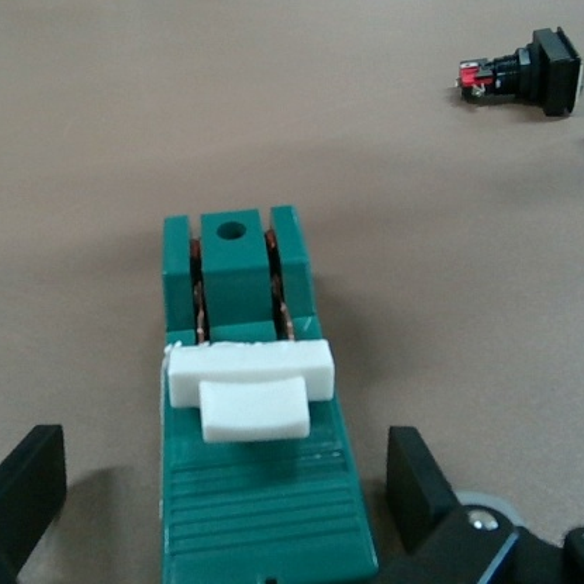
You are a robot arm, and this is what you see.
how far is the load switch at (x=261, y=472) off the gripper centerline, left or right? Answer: For the fingers to line up with the load switch at (x=261, y=472), the hand should shift 11 mm to the right.
